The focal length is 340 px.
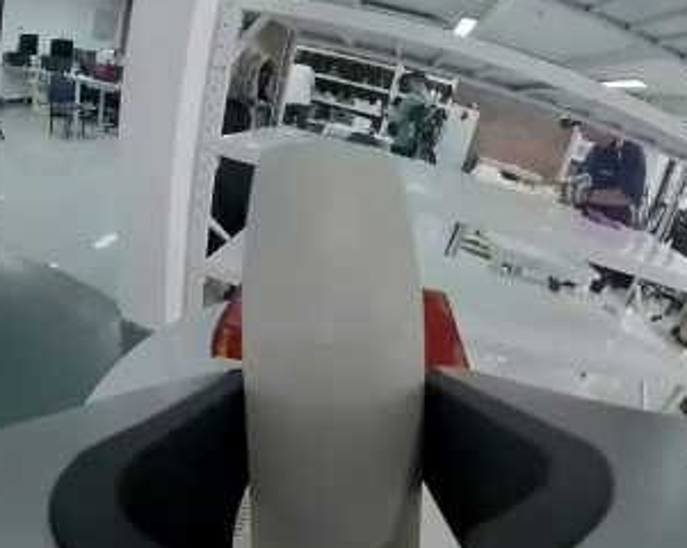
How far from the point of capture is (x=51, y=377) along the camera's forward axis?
3.171 ft

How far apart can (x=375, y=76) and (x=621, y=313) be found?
4650 millimetres

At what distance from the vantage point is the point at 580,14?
1.02 meters

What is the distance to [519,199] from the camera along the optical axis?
1.26 metres

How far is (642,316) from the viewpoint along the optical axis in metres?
1.50

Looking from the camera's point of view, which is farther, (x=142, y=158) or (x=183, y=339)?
(x=142, y=158)

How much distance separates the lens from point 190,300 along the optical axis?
1.21m

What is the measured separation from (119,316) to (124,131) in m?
0.79

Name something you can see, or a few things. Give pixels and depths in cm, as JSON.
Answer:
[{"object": "white telephone handset", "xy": [336, 428], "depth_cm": 10.4}]

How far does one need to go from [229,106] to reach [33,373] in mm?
1281

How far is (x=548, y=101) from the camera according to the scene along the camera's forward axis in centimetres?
122.6

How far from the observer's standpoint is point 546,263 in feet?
5.06

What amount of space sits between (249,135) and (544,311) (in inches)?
53.02

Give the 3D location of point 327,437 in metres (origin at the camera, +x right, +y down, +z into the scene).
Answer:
(-0.005, 0.050, 0.104)

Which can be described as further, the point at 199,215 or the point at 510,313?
the point at 510,313

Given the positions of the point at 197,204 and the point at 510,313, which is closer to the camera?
the point at 197,204

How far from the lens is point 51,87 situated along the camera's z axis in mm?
3363

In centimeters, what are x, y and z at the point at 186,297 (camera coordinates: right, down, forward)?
(-57.2, 10.0, 120.4)
